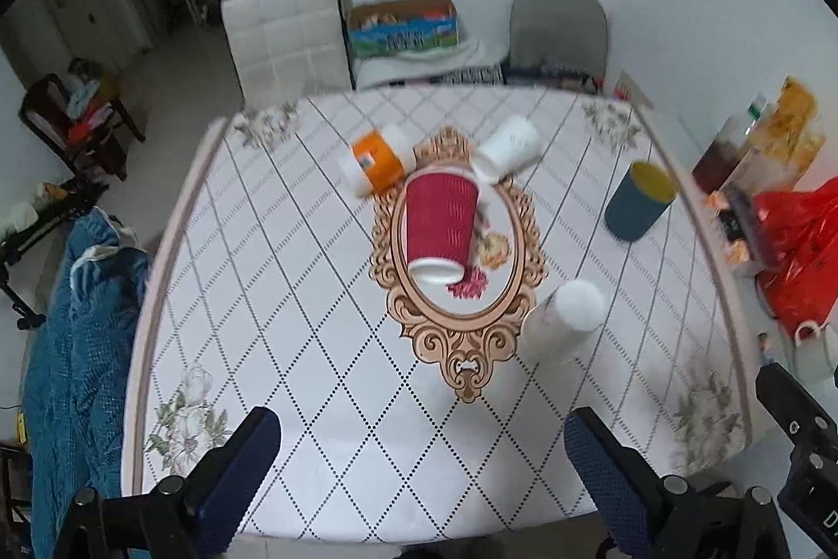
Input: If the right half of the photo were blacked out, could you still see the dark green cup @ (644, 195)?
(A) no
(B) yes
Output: (A)
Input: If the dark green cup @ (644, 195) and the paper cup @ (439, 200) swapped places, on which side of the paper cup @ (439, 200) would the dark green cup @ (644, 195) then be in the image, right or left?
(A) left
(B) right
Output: (A)
